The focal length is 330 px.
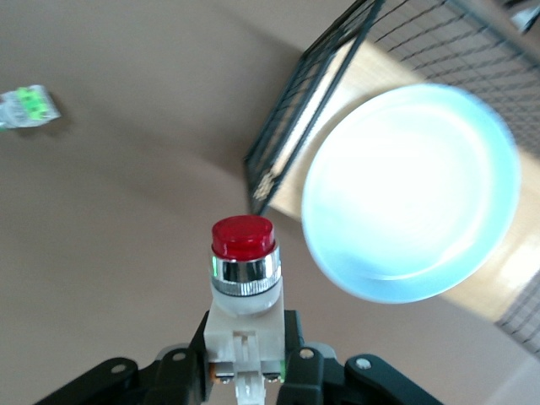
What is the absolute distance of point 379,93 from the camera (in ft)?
0.870

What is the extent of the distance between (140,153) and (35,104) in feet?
0.393

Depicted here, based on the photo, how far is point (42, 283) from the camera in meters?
0.447

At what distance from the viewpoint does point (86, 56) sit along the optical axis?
376mm

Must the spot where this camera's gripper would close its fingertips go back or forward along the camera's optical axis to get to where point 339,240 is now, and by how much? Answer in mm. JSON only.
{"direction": "forward", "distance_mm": 128}

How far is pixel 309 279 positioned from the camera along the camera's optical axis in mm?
483

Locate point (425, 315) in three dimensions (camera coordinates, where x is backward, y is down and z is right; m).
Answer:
(-0.520, 0.175, 0.245)

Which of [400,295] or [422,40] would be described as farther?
[422,40]

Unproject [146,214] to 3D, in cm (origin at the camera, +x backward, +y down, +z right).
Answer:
(-43.4, 1.1, -16.8)

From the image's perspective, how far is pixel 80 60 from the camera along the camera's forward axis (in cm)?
37.7

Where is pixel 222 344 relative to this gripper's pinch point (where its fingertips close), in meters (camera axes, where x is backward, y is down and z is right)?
(0.044, -0.011, -0.008)

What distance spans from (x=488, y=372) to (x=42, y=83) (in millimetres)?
802

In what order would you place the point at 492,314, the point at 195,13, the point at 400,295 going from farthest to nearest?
the point at 195,13, the point at 492,314, the point at 400,295

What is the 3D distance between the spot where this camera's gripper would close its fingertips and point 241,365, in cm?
4.1

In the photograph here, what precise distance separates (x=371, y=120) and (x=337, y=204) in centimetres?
7.5

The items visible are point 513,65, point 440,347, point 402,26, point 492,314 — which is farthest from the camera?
point 440,347

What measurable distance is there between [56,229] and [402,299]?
428mm

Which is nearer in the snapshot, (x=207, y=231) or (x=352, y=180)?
(x=352, y=180)

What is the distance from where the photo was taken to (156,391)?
0.295 feet

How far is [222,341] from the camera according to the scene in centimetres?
12.0

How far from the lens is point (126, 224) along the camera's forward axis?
435 millimetres

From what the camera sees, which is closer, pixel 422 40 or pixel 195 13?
pixel 195 13

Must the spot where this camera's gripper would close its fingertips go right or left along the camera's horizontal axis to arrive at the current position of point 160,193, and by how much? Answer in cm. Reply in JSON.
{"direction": "left", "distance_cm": 13.6}

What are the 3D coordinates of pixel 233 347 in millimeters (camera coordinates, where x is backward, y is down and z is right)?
(-120, 52, -15)

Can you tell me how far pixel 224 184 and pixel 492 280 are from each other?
320 mm

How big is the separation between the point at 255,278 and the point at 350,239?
19.3 centimetres

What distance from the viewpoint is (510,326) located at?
0.542 m
